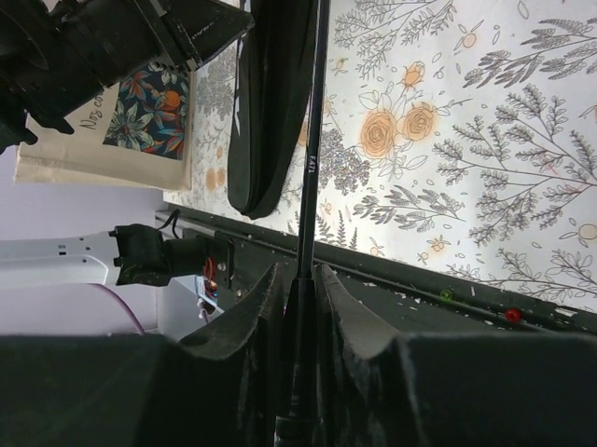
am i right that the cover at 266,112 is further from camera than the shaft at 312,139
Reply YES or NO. YES.
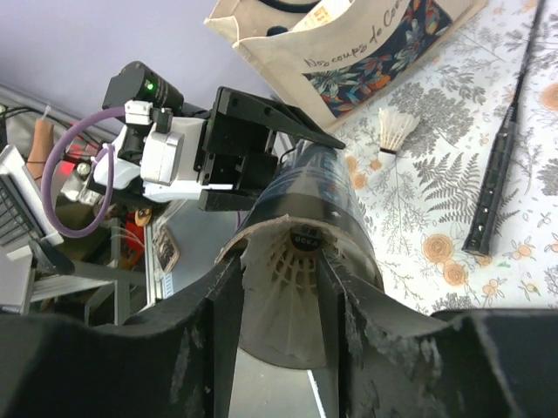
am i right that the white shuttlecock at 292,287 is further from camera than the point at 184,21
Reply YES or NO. NO.
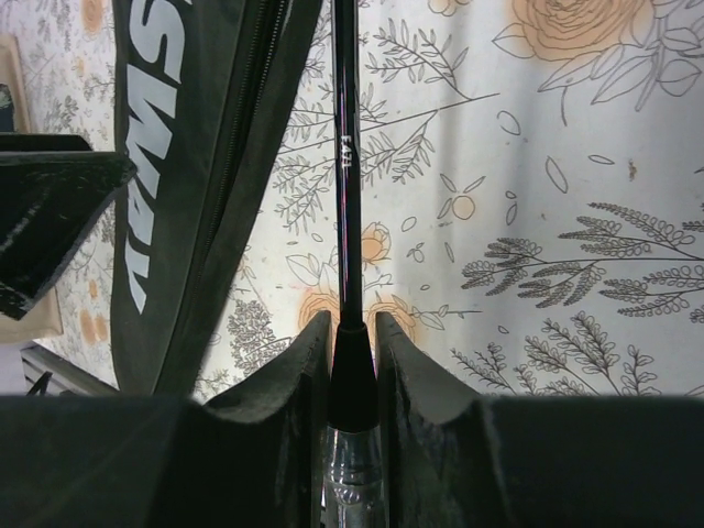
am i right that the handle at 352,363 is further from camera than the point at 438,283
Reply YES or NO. NO.
